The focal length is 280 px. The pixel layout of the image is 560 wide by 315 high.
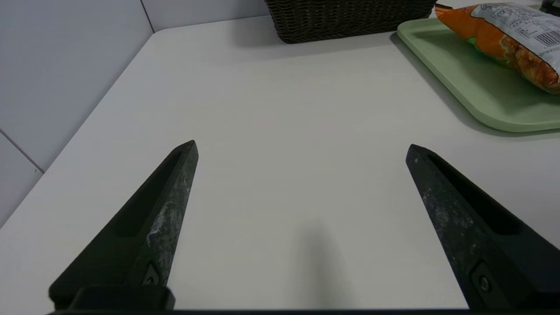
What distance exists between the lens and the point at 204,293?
17.6 cm

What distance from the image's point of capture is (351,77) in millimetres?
350

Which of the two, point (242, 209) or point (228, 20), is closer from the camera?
point (242, 209)

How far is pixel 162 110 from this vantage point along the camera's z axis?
1.131 ft

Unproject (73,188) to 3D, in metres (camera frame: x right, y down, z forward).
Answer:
(-0.193, 0.027, 0.261)

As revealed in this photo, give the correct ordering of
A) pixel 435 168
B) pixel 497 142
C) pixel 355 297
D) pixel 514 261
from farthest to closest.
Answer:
pixel 497 142, pixel 355 297, pixel 435 168, pixel 514 261

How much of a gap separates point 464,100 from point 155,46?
1.639 ft

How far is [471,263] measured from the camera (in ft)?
0.271

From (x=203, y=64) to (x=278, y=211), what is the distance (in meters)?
0.307

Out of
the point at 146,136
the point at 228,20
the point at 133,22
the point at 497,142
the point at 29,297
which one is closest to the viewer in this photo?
the point at 29,297

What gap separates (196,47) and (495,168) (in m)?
0.459

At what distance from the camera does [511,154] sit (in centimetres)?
22.9

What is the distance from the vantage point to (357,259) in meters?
0.181

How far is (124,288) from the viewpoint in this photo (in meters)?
0.061

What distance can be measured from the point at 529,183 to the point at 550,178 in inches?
0.68

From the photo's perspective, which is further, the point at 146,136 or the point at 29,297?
the point at 146,136

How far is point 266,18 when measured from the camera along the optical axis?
1.825ft

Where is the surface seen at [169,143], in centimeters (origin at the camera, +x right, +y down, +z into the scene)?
(-11.5, -1.7, 29.5)

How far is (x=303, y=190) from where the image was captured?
228 mm

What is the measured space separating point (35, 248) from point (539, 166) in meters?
0.397

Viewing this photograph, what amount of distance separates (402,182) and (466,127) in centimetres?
9.7

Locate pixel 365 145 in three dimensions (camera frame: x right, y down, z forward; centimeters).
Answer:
(7.9, -1.2, 25.7)

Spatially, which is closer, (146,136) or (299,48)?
(146,136)
